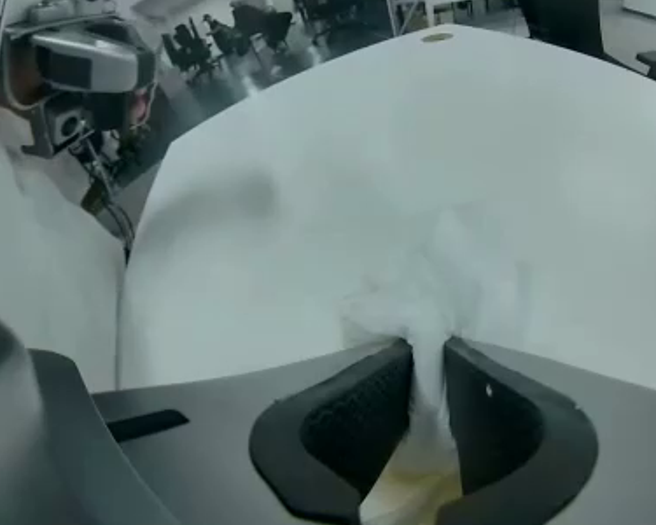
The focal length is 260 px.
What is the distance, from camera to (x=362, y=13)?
2393 millimetres

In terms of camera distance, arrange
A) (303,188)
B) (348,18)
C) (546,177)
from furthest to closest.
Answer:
(348,18) > (303,188) > (546,177)

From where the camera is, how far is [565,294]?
9.3 cm

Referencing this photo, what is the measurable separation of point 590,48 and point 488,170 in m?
0.841

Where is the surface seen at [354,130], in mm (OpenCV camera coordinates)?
(20, -130, 246)

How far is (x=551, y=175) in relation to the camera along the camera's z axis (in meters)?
0.123

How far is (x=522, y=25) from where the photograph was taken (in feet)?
5.192

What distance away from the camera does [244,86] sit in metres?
2.564

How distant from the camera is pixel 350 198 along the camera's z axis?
192 mm

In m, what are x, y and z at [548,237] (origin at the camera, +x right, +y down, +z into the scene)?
(0.116, -0.010, 0.109)

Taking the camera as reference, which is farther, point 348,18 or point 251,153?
point 348,18

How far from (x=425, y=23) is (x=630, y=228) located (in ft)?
7.600

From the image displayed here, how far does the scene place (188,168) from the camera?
1.181ft

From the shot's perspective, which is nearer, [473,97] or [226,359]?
[226,359]

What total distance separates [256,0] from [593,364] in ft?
14.465

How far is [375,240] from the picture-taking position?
16.2cm

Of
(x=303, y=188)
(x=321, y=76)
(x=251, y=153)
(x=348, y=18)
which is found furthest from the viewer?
(x=348, y=18)

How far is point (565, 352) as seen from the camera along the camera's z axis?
0.083m

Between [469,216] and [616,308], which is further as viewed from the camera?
[469,216]

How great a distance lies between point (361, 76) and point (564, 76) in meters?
0.278

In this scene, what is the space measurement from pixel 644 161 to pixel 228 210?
0.352 meters

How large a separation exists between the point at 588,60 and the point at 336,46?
308.8cm

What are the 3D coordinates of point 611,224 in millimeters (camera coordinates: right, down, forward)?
(154, -14, 90)
